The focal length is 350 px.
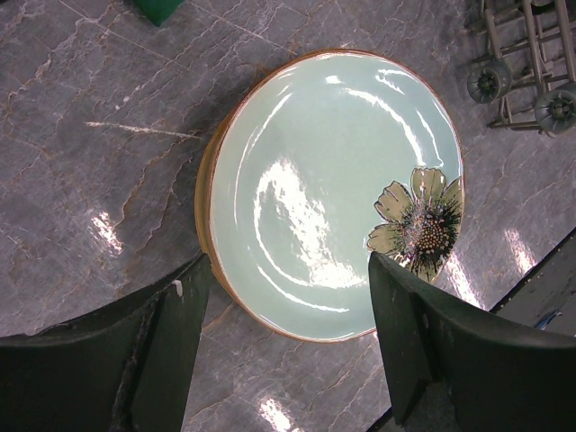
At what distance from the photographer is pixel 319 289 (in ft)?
0.826

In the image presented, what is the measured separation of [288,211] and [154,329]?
0.158 metres

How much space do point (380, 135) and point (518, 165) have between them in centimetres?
18.5

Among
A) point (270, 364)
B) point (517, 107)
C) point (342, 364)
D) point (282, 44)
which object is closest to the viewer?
point (282, 44)

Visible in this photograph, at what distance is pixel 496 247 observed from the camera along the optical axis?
35.0cm

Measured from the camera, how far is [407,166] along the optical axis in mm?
268

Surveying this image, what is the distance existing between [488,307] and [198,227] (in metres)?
0.308

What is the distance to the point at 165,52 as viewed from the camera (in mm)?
216

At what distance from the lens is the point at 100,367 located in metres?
0.065

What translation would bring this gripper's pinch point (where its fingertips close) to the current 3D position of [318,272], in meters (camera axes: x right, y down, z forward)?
(0.019, 0.021, 0.104)

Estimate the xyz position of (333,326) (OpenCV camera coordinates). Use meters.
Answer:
(0.029, 0.077, 0.250)

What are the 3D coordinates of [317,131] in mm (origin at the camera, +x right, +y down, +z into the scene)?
(16, -58, 238)

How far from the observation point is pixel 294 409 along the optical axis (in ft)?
0.944

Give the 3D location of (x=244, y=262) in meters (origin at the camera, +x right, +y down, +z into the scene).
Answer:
(-0.031, 0.028, 0.224)

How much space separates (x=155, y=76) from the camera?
0.215 m

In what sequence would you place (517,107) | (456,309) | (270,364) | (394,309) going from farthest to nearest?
1. (517,107)
2. (270,364)
3. (394,309)
4. (456,309)

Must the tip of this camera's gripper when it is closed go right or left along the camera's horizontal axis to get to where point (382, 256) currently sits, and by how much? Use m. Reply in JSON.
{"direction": "right", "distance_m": 0.036}

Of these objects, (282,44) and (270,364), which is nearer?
(282,44)

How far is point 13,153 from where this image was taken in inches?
7.65

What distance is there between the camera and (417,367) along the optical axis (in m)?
0.091

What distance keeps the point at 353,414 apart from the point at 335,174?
0.217m

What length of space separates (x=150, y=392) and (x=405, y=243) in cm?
22.7

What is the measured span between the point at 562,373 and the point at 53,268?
24.3cm

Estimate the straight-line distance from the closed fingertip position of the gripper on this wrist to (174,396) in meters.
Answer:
0.066

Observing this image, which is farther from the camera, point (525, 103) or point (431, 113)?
point (525, 103)

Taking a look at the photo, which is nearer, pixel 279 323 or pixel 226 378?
pixel 279 323

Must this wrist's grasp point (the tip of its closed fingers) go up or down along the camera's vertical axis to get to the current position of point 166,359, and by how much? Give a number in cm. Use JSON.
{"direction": "down", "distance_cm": 2.1}
